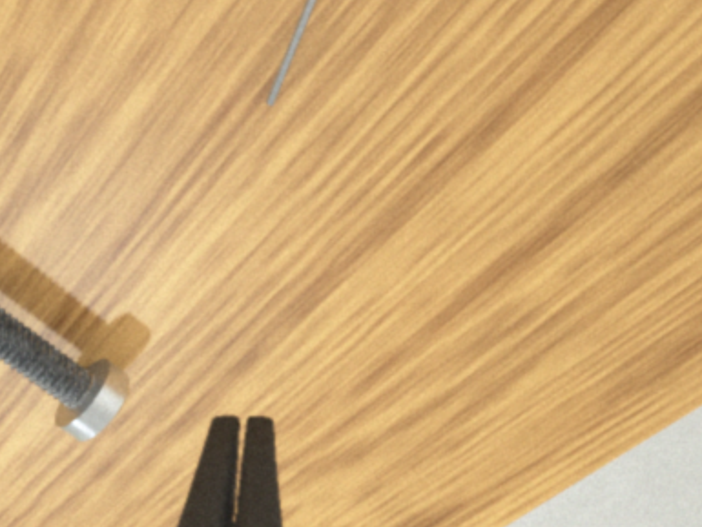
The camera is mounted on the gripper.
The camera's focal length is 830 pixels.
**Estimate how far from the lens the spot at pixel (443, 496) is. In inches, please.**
around 17.8 in

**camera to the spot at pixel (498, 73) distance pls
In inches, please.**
around 12.3 in

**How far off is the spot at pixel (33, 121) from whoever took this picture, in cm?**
around 31.4 cm

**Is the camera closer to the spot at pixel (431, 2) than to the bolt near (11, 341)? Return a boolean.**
true

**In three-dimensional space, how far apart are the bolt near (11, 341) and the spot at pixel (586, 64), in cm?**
around 25.5 cm

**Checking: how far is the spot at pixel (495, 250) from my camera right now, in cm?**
around 35.7 cm

